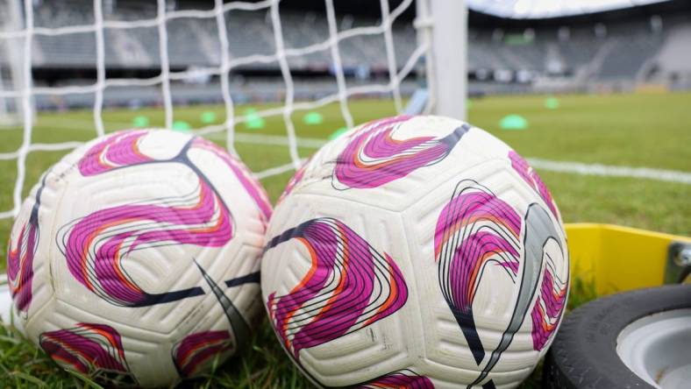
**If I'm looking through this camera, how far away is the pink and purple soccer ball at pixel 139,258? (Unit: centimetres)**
57.9 cm

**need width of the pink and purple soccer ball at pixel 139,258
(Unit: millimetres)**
220 mm

